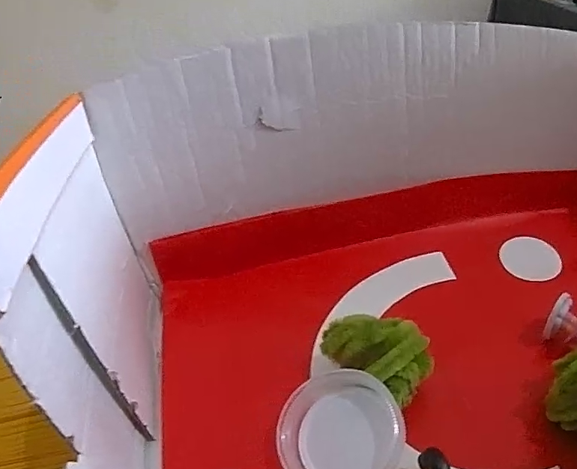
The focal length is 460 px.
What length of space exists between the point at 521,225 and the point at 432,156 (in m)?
0.065

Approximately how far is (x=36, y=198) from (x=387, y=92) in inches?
5.71

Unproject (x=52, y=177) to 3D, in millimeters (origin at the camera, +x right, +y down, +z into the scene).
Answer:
(-75, -22, 134)

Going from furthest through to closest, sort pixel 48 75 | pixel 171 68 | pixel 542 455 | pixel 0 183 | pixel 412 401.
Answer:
pixel 48 75, pixel 171 68, pixel 412 401, pixel 542 455, pixel 0 183

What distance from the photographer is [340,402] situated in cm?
14.1

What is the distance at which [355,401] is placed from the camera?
14.0 centimetres

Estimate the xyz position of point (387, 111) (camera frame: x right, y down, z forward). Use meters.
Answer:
(0.042, -0.057, 0.199)

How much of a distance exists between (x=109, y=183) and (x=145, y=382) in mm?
87

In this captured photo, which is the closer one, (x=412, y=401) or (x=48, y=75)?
(x=412, y=401)

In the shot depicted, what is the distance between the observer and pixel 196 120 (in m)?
0.189

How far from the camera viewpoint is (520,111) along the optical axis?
0.202 meters

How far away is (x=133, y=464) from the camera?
0.141m

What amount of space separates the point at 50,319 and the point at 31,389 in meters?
0.025

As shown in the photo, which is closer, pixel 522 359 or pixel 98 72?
pixel 522 359

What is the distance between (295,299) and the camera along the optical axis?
20.5 cm

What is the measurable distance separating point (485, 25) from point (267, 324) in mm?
167

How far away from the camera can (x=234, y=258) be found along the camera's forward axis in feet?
0.727

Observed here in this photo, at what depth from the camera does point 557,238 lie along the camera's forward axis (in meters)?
0.214

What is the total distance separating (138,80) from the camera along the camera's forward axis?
0.572ft

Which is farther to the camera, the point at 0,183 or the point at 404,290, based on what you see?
the point at 404,290

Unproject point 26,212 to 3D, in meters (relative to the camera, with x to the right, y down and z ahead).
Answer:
(-0.071, -0.011, 0.112)

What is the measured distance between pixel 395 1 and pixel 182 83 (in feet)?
3.613

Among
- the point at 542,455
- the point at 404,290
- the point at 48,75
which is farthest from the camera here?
the point at 48,75
